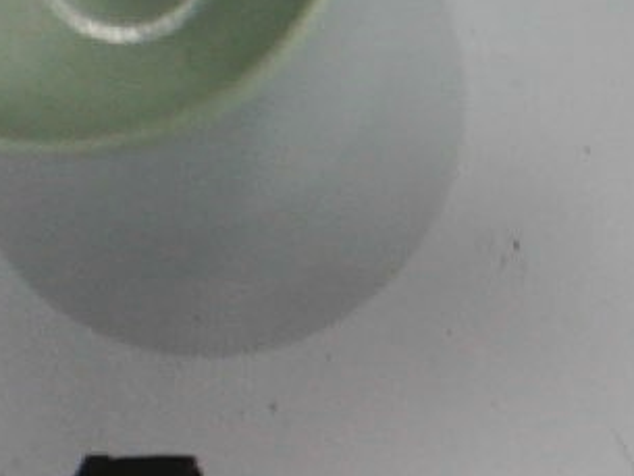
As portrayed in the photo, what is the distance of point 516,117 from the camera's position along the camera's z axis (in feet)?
0.890

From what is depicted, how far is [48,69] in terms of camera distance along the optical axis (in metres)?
0.286

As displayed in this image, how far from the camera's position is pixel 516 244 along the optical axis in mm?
267

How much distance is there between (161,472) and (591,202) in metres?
0.184

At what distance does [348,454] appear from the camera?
0.265 m

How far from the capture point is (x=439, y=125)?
0.273m

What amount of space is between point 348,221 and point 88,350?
0.076 metres

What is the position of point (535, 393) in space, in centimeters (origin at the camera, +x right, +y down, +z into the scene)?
(5.7, 4.0, 26.2)

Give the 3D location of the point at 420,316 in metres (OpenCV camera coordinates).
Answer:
(0.027, 0.021, 0.267)

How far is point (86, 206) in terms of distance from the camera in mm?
280

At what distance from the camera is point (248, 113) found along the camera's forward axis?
0.915 ft

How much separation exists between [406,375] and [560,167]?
69mm

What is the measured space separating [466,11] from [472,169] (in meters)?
0.044

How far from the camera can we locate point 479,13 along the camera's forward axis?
276 millimetres

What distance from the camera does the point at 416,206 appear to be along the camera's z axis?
0.271 m

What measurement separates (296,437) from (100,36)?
0.120 m

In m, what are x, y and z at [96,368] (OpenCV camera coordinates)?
(-0.057, 0.034, 0.273)

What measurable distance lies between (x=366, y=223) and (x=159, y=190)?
2.22 inches
